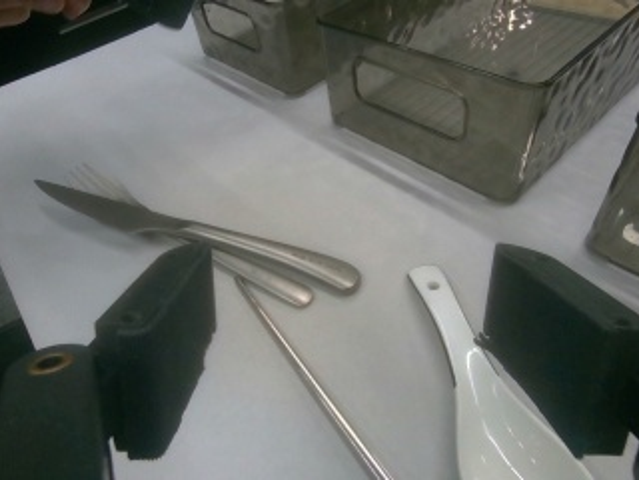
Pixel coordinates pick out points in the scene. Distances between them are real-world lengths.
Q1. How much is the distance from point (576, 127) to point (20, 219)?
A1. 373 mm

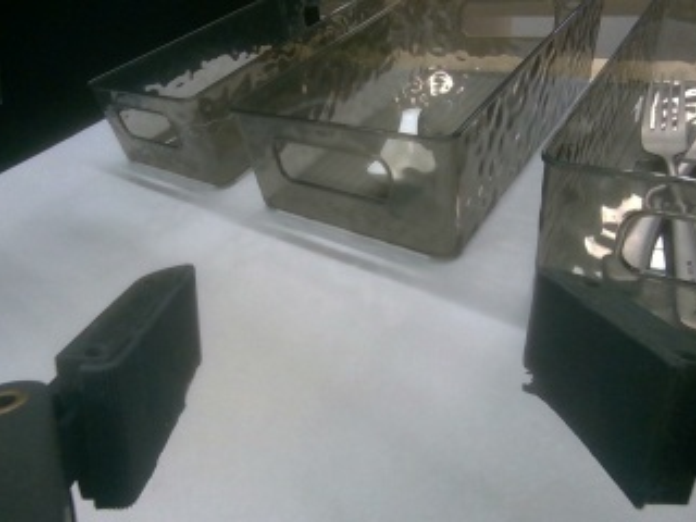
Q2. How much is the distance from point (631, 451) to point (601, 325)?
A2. 19 mm

